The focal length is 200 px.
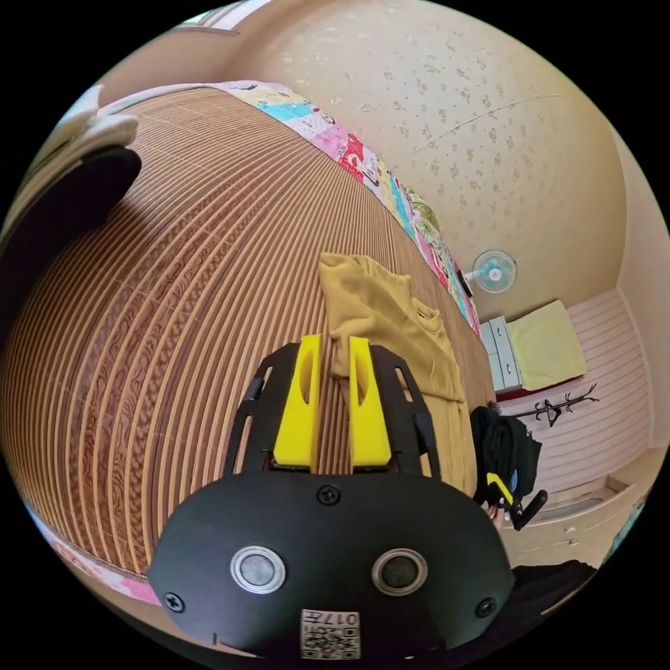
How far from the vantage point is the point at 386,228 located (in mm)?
527

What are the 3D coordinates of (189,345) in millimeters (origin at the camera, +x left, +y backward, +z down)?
(123, -136, 2)

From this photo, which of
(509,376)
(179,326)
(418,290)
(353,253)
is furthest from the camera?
(509,376)

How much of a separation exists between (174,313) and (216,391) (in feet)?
0.250

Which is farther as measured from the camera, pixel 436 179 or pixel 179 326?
pixel 436 179

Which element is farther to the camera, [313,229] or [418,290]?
[418,290]

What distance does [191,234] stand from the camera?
155 millimetres

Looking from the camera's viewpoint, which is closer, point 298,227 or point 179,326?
point 179,326

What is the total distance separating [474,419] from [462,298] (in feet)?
3.015

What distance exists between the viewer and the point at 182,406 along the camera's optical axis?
11.9 centimetres

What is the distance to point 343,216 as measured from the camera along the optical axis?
36.8cm

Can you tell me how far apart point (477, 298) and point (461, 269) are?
1.739 ft

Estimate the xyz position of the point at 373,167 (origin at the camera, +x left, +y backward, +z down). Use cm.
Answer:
(-18.7, -77.5, -91.0)

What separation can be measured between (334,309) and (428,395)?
0.938 ft

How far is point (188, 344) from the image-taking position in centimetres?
13.6

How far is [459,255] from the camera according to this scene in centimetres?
150.9

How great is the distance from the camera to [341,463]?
0.192 meters

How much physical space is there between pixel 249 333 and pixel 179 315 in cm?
6.7

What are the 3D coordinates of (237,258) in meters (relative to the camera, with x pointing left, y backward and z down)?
(0.109, -0.187, -0.090)

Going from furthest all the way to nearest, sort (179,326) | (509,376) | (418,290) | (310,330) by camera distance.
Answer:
1. (509,376)
2. (418,290)
3. (310,330)
4. (179,326)

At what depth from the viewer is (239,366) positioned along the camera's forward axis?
6.35 inches

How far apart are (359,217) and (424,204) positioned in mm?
1020

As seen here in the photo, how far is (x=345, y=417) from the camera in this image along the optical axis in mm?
215
